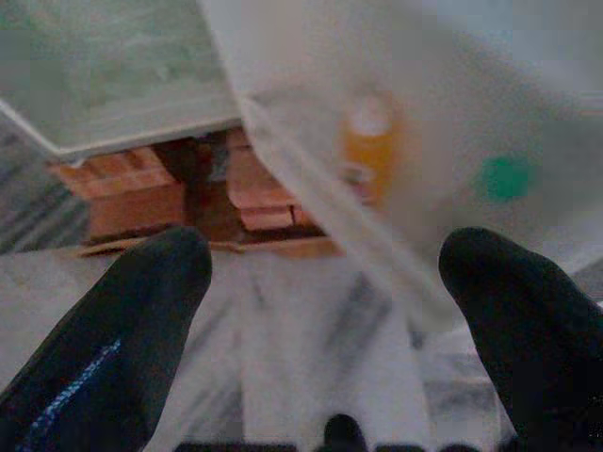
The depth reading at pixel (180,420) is 68.7 cm.
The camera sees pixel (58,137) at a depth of 63.1 cm.
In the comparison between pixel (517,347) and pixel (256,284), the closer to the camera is pixel (517,347).
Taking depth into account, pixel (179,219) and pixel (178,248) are 72.9 cm apart.
